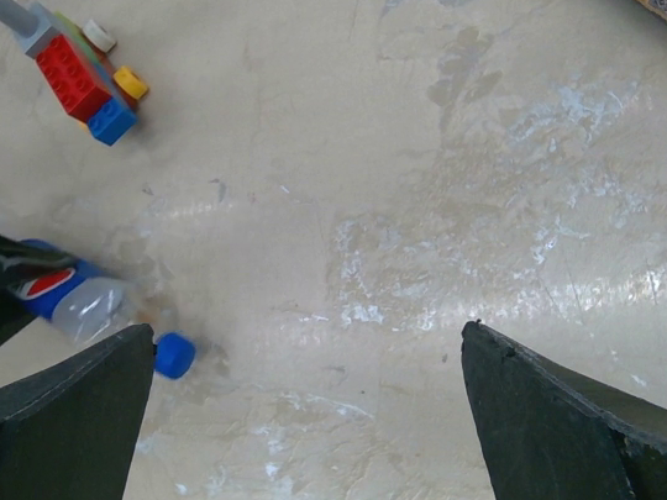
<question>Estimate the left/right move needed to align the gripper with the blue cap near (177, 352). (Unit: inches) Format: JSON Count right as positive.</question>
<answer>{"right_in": -3.6}</answer>
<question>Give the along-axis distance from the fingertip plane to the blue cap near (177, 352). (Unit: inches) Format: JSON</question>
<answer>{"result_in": 5.4}</answer>
